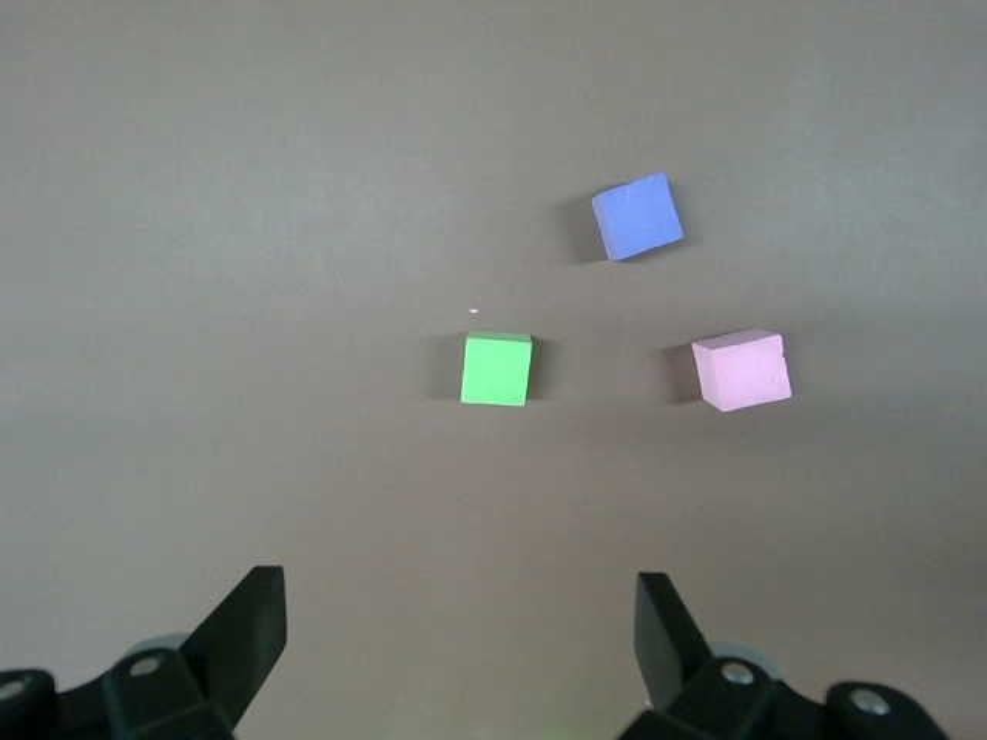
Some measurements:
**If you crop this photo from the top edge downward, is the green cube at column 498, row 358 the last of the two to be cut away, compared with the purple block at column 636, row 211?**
Yes

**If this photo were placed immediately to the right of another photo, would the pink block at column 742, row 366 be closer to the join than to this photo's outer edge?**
No

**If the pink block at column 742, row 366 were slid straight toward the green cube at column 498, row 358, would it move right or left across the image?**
Left

